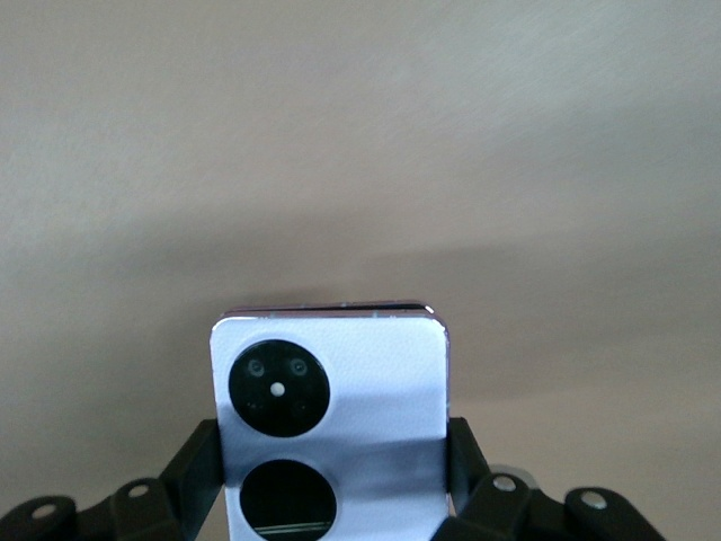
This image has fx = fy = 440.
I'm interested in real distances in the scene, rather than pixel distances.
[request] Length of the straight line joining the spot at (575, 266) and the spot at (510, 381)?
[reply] ~0.073 meters
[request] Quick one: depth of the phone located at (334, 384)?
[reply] 0.125 meters, roughly.
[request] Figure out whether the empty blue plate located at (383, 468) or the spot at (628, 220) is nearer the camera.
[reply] No empty blue plate in view, so I can't say.
